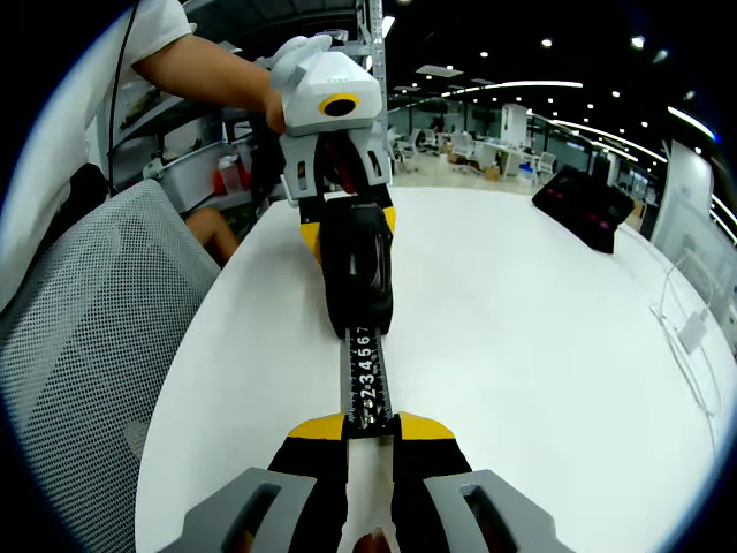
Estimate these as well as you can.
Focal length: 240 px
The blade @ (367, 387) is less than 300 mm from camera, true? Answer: yes
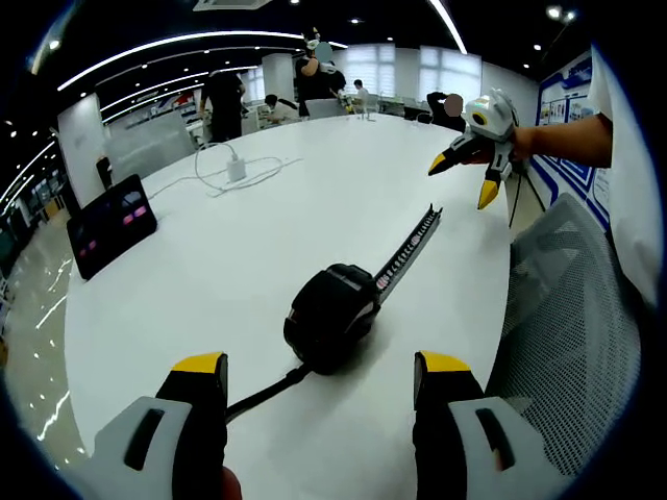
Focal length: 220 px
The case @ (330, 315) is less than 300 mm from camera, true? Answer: yes
